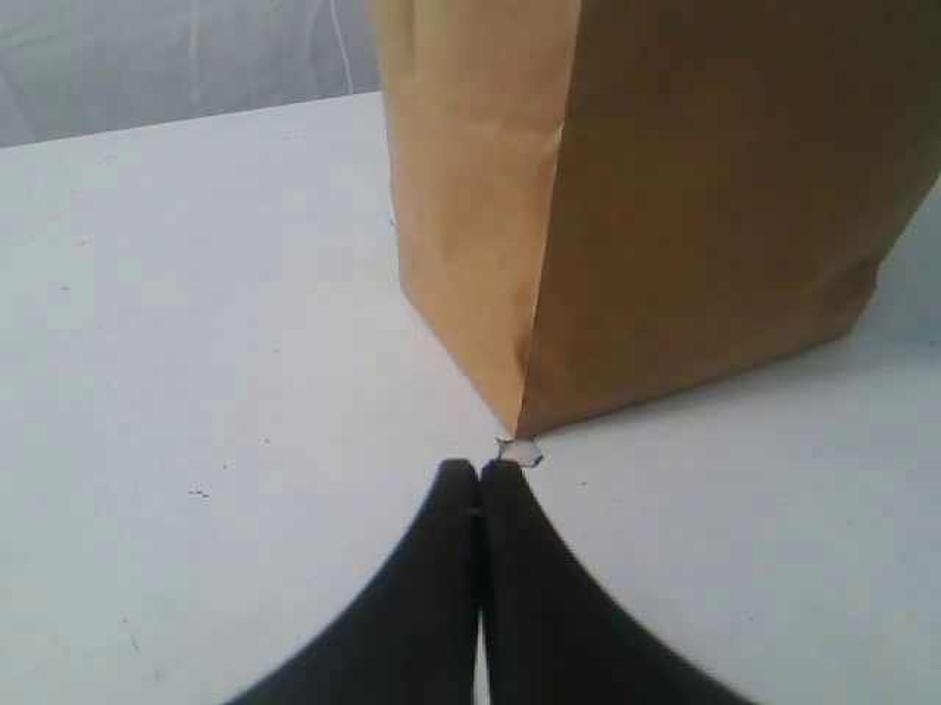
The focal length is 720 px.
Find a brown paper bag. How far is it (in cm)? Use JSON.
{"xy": [655, 197], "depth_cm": 25.2}
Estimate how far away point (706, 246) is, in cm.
28.1
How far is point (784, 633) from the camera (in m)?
0.25
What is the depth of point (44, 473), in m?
0.33
